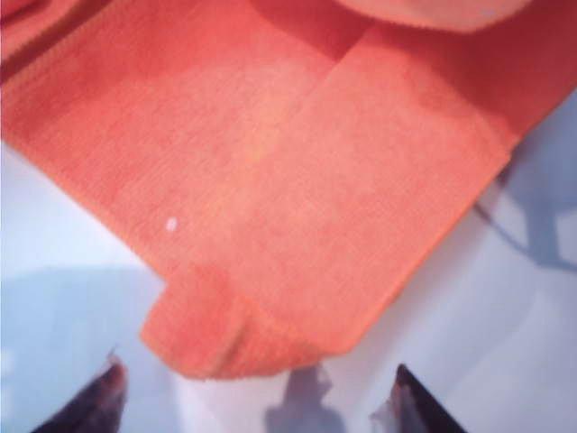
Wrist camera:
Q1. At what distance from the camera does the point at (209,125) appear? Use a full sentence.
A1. Relative to the camera, the point at (209,125) sits at a depth of 7.2 inches.

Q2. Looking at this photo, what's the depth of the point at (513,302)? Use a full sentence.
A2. From the lens, the point at (513,302) is about 7.6 inches away.

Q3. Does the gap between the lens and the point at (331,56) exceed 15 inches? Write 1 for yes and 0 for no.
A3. 0

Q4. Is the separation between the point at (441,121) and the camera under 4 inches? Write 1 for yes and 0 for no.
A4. 0

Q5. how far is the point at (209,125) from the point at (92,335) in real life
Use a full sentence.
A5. In the real scene, the point at (92,335) and the point at (209,125) are separated by 3.8 inches, point to point.

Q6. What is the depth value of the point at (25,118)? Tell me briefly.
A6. The point at (25,118) is at a depth of 6.5 inches.

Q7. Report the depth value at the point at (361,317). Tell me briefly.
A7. The point at (361,317) is at a depth of 5.5 inches.

